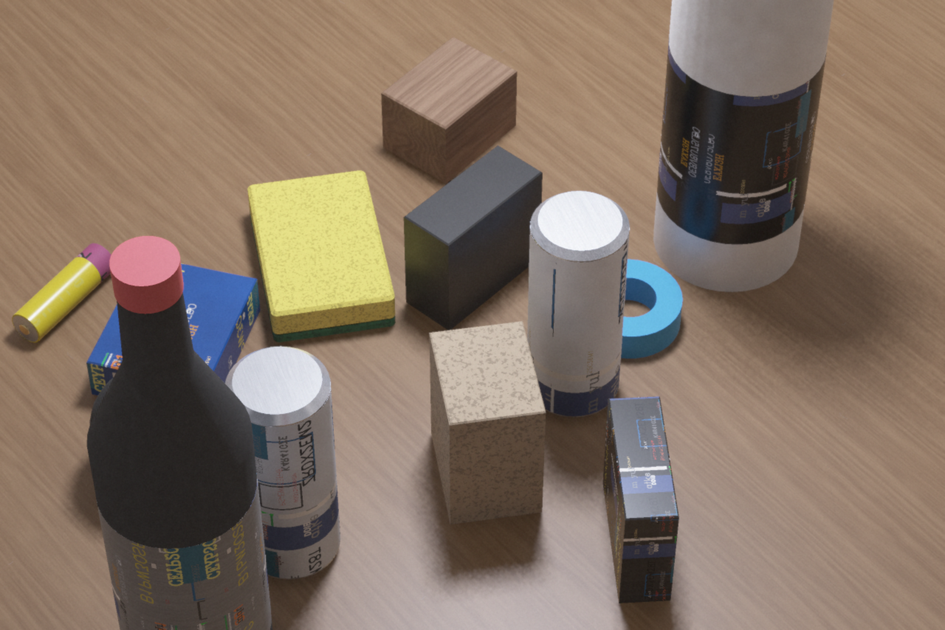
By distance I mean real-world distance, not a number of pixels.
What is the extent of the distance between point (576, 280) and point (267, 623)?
245 mm

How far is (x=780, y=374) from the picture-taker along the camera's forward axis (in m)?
1.377

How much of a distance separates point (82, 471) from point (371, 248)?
218mm

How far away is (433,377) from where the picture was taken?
1.291m

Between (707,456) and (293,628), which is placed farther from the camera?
(707,456)

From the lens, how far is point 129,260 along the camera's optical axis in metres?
1.018

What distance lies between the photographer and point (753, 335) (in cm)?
139.8

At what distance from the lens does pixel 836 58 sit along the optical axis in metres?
1.567

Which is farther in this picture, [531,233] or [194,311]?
[194,311]

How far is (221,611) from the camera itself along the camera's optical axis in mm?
1147

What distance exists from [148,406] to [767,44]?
16.50 inches

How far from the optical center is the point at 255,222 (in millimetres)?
1428

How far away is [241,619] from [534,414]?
19.3 cm

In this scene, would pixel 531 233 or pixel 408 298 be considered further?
pixel 408 298

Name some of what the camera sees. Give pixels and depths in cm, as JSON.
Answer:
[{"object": "can", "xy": [577, 300], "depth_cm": 127.9}]

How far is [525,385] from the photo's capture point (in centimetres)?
125.8

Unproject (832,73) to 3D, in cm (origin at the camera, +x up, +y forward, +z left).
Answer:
(15.7, 155.7, -23.4)

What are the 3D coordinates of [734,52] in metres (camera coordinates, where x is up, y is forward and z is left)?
(0.141, 1.289, -0.141)
